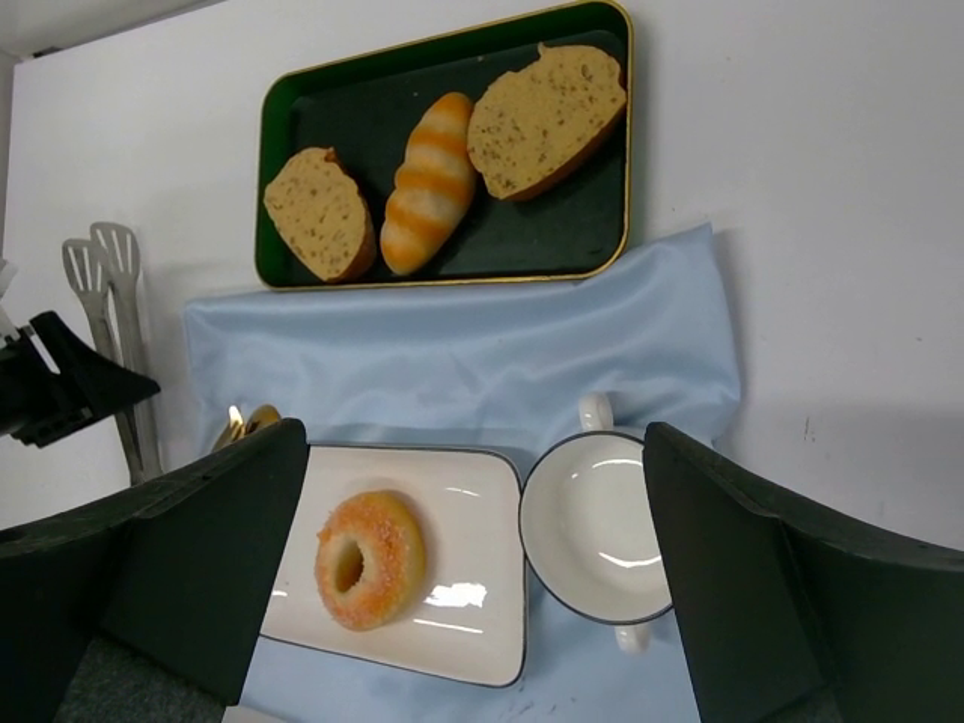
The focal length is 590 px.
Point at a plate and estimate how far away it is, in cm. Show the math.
Location: (463, 633)
Edges: (388, 663), (435, 450)
Size in the image = √((435 - 388)² + (663 - 450)²) = 218 px
True size ≈ 15.7 cm
Depth = focal length · true size / size in the image = 590 · 15.7 / 218 = 42.5 cm
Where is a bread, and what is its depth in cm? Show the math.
Location: (544, 116)
Edges: (477, 169), (616, 61)
Size in the image = √((616 - 477)² + (169 - 61)²) = 176 px
True size ≈ 10.9 cm
Depth = focal length · true size / size in the image = 590 · 10.9 / 176 = 36.5 cm
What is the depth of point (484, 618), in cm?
39.4
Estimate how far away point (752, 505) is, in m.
0.09
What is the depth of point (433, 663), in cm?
40.4
